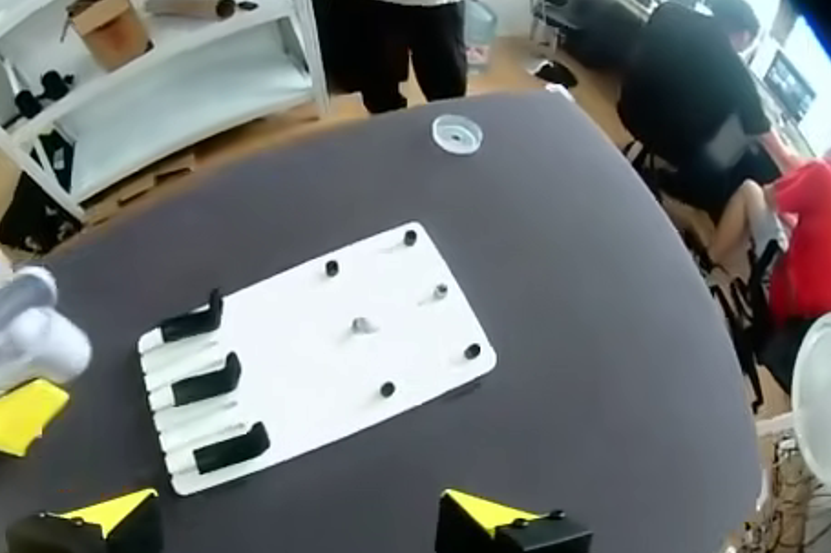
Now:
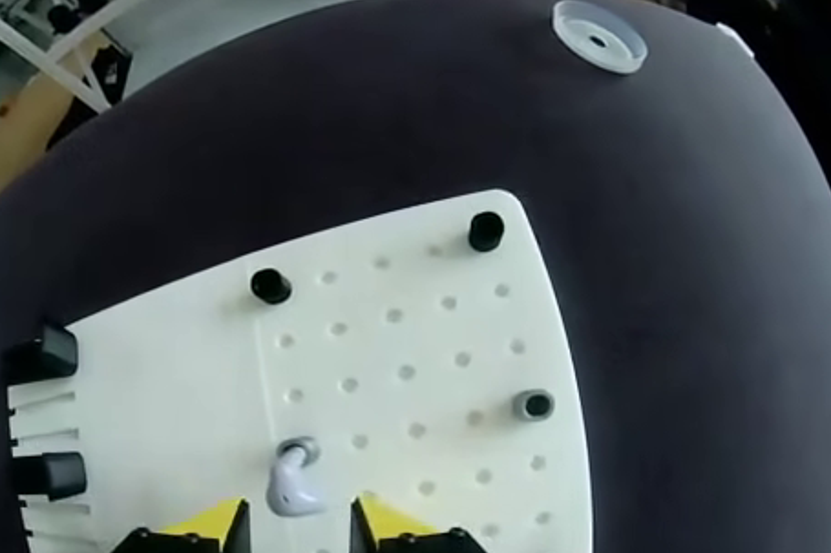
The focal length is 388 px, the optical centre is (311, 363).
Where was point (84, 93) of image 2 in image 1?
[41, 178]
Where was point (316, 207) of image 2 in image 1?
[340, 237]
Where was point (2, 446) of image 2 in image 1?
[133, 403]
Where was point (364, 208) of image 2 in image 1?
[361, 236]
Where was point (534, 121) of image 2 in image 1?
[425, 188]
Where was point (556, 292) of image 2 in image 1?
[443, 255]
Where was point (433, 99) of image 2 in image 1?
[380, 184]
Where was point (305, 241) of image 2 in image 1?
[341, 250]
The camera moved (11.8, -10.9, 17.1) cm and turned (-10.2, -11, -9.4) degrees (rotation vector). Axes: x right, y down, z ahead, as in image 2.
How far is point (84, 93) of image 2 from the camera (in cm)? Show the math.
Match in image 1: (41, 178)
Lens distortion: too large to triangulate
Depth: about 93.9 cm
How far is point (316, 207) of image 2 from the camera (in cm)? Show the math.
Match in image 1: (340, 237)
Lens distortion: too large to triangulate
Depth: about 15.5 cm
